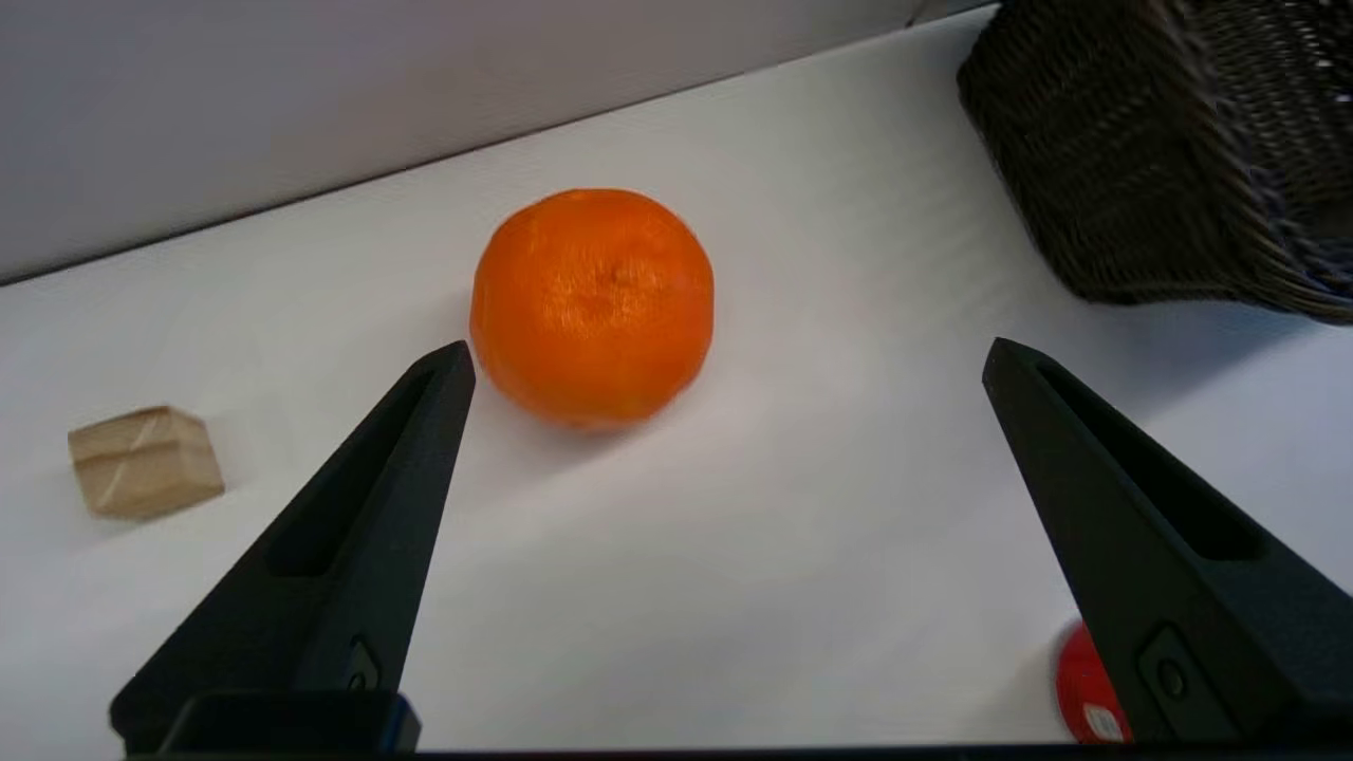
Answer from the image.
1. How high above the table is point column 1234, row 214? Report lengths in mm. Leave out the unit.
99
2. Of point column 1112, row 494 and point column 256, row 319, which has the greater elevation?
point column 1112, row 494
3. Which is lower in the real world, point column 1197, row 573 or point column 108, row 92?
point column 108, row 92
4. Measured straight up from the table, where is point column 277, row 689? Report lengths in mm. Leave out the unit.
173
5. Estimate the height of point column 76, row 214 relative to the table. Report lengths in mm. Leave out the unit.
21
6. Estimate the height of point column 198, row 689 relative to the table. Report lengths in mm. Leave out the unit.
171
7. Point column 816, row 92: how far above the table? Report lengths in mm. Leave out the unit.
0
